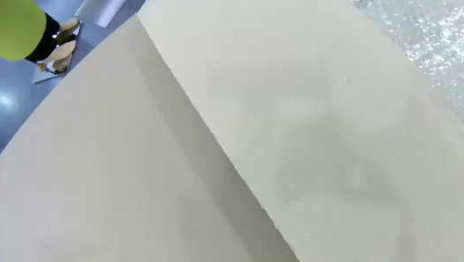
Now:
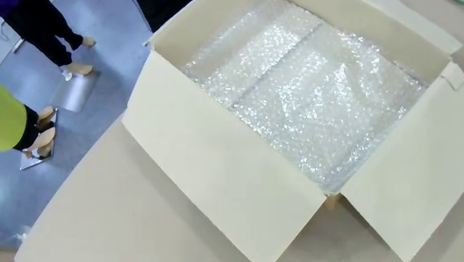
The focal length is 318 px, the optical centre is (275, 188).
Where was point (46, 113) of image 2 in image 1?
[69, 25]
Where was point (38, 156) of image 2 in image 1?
[53, 71]
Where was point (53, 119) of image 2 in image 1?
[75, 31]
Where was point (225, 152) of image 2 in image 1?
[337, 97]
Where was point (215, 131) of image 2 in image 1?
[320, 49]
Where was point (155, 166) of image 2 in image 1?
[180, 98]
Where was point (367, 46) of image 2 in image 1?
out of view
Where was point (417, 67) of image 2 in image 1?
out of view
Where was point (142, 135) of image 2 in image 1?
[166, 41]
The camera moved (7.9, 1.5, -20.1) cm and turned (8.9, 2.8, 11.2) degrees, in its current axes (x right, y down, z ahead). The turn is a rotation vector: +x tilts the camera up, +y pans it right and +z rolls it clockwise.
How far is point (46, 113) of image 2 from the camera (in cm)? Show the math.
Same point in image 1: (69, 25)
Lens distortion: too large to triangulate
Depth ≈ 167.3 cm
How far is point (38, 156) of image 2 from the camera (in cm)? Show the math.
Same point in image 1: (53, 71)
Lens distortion: too large to triangulate
Depth ≈ 163.4 cm
